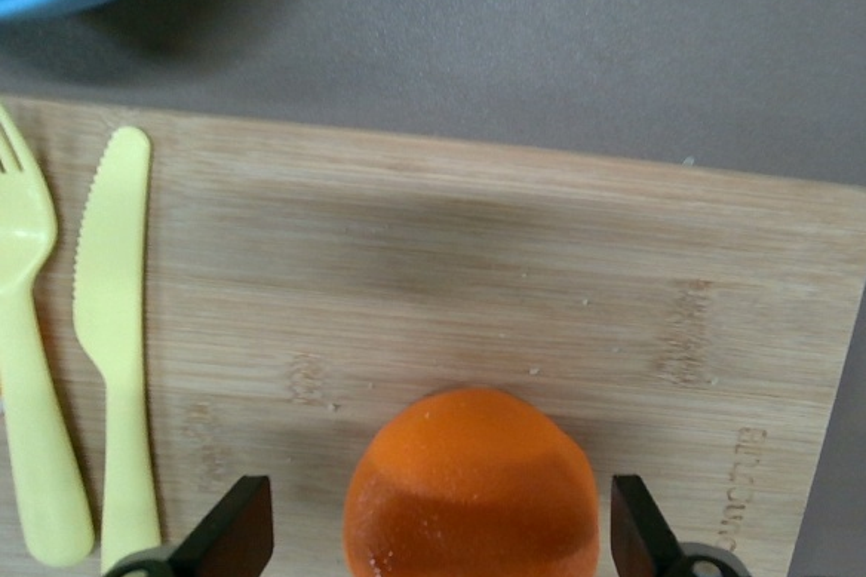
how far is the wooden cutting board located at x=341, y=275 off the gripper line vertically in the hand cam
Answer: That's 5.9 cm up, gripper frame.
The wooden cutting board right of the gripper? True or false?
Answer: false
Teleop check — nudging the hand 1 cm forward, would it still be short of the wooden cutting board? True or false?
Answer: true
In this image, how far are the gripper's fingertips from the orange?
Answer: 2.1 cm away.
